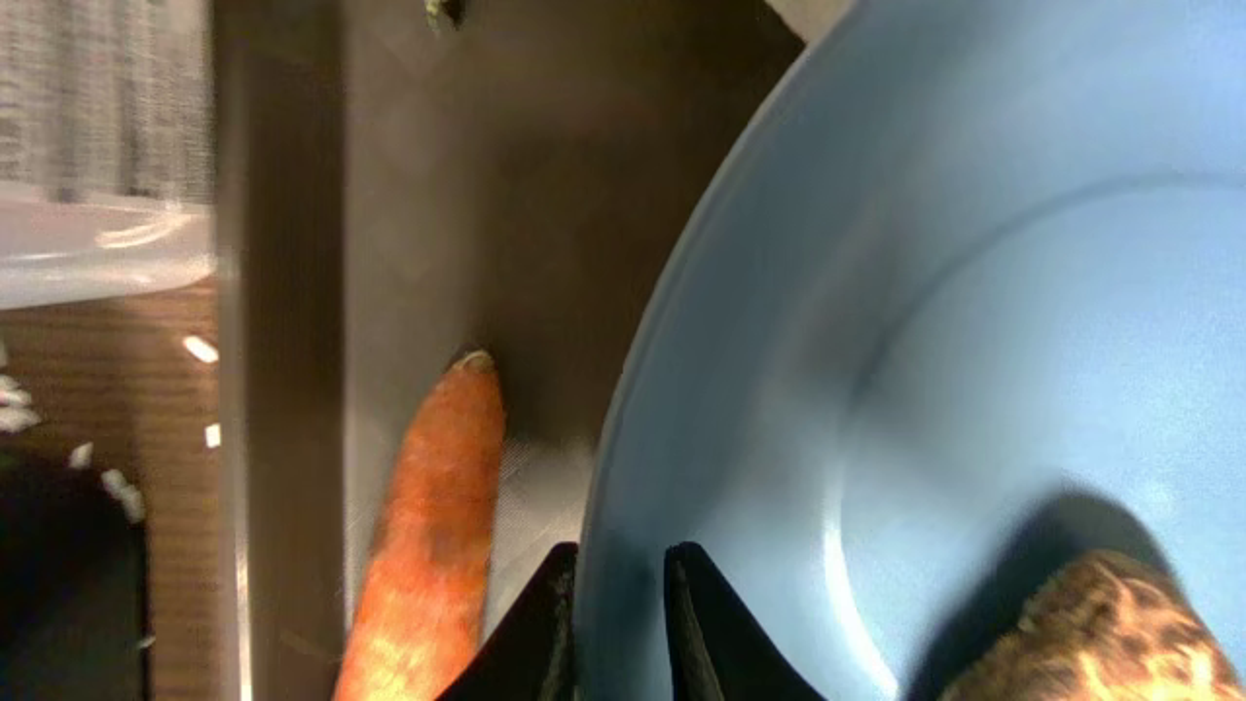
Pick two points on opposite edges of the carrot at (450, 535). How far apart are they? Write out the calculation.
Physical span ~ 1.8 cm
Edges: (379, 518), (489, 545)
Span in the image = sqrt((489 - 379)**2 + (545 - 518)**2) = 113 px
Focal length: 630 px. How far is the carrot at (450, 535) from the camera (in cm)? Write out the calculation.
Distance = focal length * physical span / span in the image = 630 * 1.8 / 113 = 10.0 cm
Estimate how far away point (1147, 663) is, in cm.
9.7
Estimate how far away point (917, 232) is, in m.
0.101
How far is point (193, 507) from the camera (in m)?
0.121
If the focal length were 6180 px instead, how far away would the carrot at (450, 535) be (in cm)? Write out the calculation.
Distance = focal length * physical span / span in the image = 6180 * 1.8 / 113 = 98.4 cm
